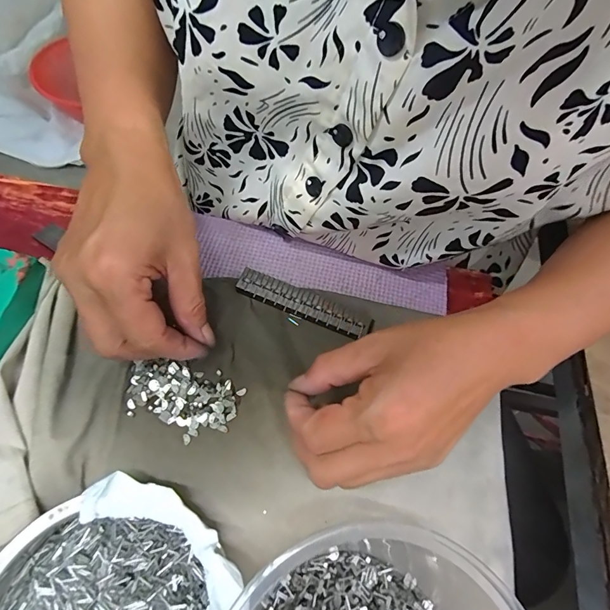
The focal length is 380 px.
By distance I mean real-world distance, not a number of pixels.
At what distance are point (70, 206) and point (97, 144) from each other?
12.9 cm

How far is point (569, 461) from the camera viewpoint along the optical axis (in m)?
0.27

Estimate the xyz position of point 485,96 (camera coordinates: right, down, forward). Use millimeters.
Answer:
(77, -89, 161)

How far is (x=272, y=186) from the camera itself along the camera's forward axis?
0.26 m

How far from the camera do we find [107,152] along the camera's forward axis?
205 millimetres

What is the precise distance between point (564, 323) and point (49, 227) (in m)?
0.35

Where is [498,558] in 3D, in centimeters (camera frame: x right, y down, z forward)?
(11.7, 15.2, 22.7)

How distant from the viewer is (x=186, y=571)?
0.20 m

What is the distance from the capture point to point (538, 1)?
129 millimetres

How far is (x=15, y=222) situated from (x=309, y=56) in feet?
0.86

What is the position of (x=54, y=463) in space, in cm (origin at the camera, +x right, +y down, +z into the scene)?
(-13.6, 8.6, 20.5)

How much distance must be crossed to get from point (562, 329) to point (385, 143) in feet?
0.43

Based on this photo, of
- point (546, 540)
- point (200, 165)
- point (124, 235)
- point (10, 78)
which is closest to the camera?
point (124, 235)

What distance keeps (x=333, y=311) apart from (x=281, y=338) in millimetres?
42

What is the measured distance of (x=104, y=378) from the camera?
0.24 meters

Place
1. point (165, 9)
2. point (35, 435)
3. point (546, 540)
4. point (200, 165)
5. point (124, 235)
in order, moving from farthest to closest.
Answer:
point (546, 540)
point (200, 165)
point (165, 9)
point (35, 435)
point (124, 235)

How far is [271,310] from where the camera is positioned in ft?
0.90

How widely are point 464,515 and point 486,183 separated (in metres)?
0.19

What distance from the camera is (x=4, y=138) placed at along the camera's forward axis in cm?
120.0

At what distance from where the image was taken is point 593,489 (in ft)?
0.76

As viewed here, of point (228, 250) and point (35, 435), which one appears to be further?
point (228, 250)

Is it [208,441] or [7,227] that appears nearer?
[208,441]
